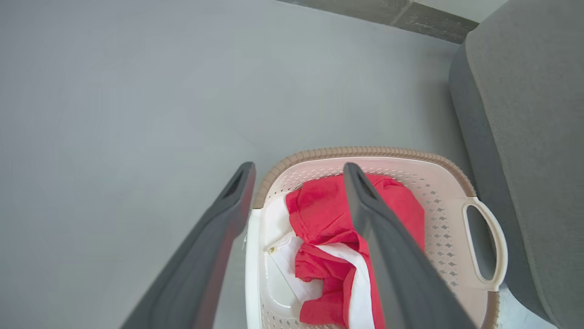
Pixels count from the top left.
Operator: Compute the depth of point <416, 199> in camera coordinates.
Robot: 302 mm.
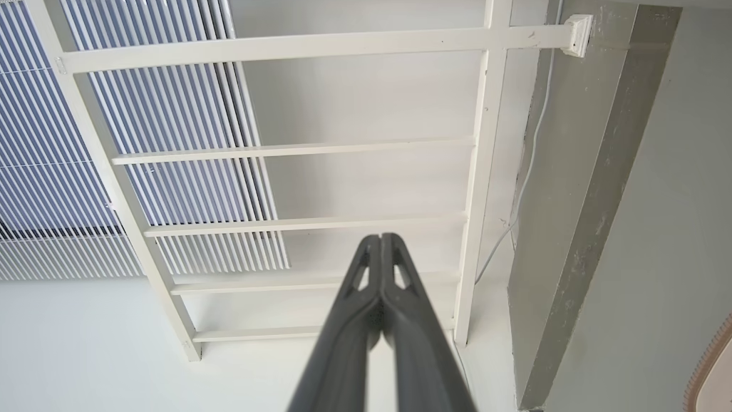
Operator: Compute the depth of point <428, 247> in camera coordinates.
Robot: 1152 mm.
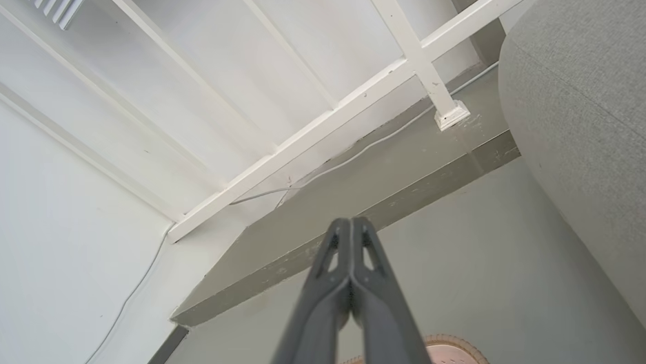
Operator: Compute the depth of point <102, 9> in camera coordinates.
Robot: 898 mm.
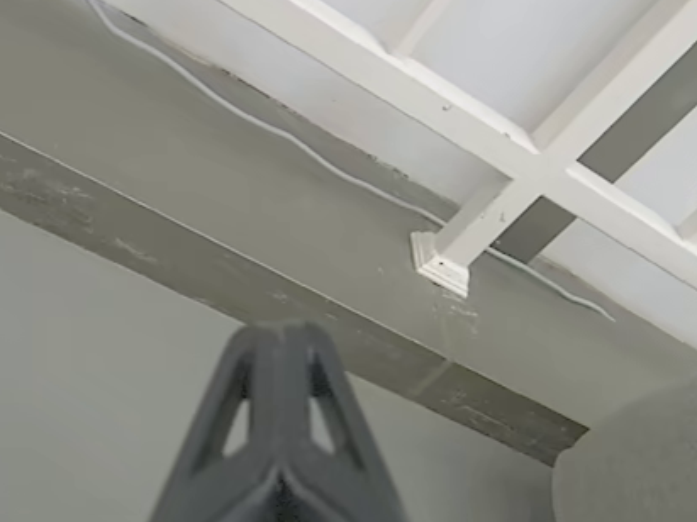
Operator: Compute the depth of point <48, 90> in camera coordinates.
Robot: 758 mm.
